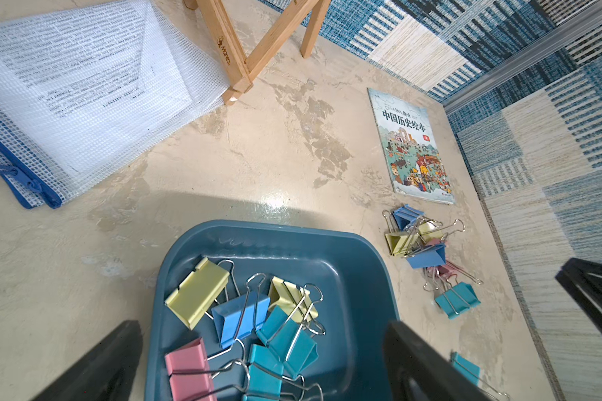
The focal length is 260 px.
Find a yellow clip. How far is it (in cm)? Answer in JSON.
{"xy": [190, 300], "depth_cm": 21.6}
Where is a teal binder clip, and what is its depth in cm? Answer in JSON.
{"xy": [283, 336], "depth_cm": 23.4}
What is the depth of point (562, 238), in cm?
55.0
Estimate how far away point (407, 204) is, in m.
0.463
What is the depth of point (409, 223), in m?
0.435
